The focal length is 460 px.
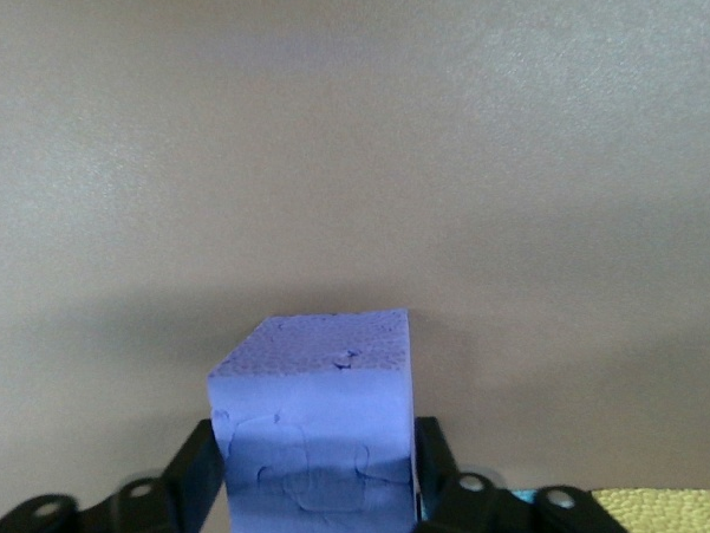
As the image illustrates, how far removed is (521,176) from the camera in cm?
17.1

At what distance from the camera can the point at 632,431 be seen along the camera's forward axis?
7.16 inches

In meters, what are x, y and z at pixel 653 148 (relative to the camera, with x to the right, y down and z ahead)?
(0.107, -0.042, 0.164)

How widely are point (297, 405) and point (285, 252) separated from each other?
0.071m

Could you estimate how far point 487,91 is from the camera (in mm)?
167

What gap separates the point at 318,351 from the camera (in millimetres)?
149

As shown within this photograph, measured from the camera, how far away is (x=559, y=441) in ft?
0.610

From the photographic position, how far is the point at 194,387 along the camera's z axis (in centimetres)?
20.1

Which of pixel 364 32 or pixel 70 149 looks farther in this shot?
pixel 70 149

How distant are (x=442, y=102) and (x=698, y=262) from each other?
0.367 feet

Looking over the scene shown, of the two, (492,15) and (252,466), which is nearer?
(252,466)

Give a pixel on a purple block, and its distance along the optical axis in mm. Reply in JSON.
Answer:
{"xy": [312, 420], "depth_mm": 134}

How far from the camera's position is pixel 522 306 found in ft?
0.586

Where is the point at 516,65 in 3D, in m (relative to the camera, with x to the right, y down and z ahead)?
(0.058, -0.072, 0.165)

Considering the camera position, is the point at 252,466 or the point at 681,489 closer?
the point at 252,466

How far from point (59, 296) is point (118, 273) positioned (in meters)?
0.032

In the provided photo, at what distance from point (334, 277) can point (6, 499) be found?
204 millimetres

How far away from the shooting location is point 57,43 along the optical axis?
7.20 inches
